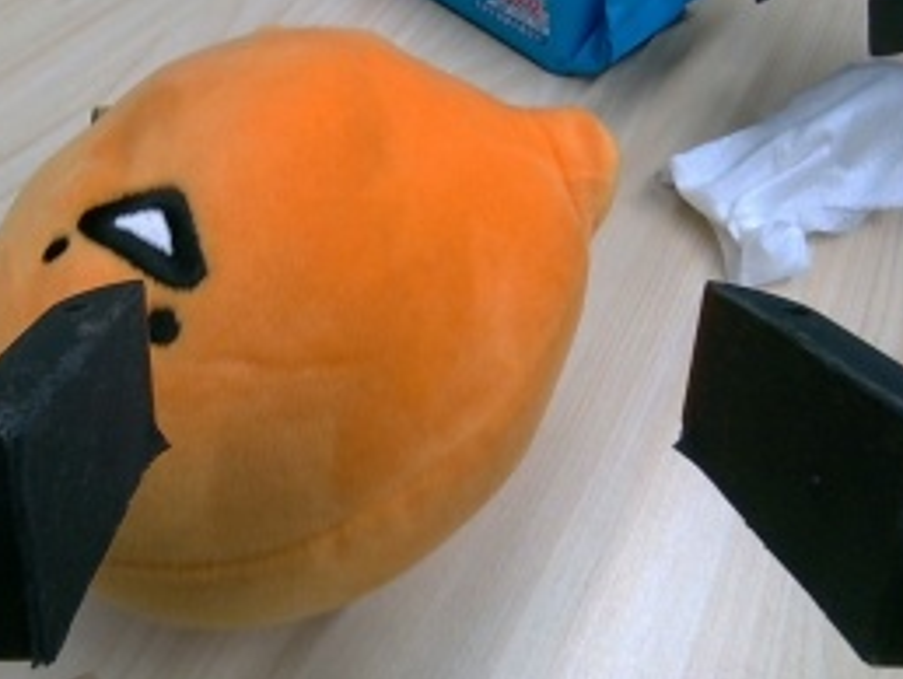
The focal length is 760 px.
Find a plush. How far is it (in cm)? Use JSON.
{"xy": [351, 215], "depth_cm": 13.1}
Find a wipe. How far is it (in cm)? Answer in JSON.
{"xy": [789, 180], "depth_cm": 27.2}
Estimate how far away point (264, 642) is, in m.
0.186
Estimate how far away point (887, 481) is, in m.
0.068
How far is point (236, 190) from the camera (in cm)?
12.8
